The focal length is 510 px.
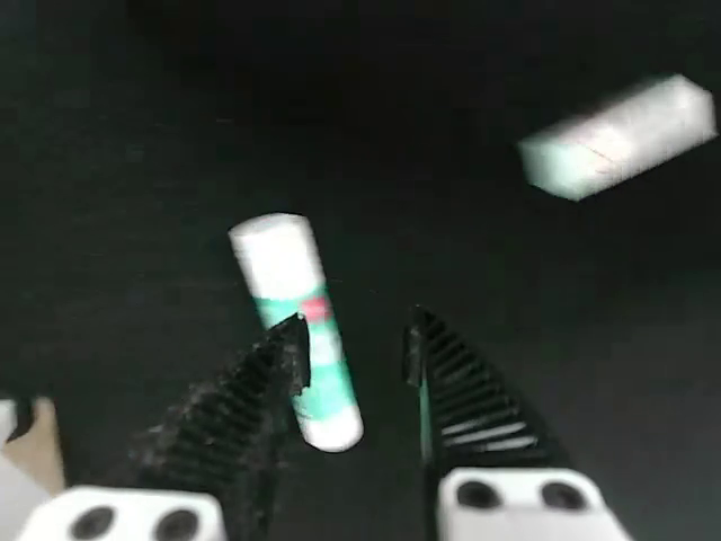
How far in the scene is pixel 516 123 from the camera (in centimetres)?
18.8

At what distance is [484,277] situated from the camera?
0.202 meters

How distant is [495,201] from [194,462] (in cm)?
14.5

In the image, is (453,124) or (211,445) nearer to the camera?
(211,445)

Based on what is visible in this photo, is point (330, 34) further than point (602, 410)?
No

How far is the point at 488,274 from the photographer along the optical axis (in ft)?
0.664

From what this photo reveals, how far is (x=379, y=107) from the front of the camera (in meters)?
0.174

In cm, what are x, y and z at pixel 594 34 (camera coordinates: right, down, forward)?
(8.2, -8.6, 18.6)

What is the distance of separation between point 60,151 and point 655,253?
22.9cm

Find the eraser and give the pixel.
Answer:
(616, 135)

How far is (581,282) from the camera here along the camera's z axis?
21.7cm

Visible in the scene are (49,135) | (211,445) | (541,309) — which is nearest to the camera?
(211,445)

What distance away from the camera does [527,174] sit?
19.4 centimetres

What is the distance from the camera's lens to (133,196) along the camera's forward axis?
0.159m

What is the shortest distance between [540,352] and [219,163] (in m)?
0.153

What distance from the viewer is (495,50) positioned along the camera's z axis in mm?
179

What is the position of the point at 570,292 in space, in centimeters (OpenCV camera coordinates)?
(8.5, 0.9, 21.7)
